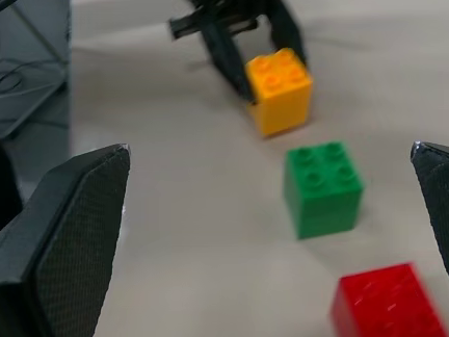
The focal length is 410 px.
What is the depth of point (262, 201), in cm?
22.3
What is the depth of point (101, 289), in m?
0.078
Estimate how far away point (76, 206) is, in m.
0.068
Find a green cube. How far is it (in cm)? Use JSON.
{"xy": [322, 179], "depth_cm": 18.4}
